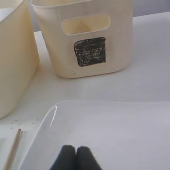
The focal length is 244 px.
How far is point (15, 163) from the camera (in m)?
0.332
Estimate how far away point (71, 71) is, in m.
0.463
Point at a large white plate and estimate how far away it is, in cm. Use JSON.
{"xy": [140, 136], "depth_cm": 32.6}
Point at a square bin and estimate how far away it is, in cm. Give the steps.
Position in the image: (91, 33)
Opposite edges: (41, 33), (132, 33)
Apparent span = 132 - 41 = 91 px
Actual span ~ 15.7 cm
Distance = focal length * actual span / apparent span = 244 * 15.7 / 91 = 42.1 cm
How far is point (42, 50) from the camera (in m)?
0.616
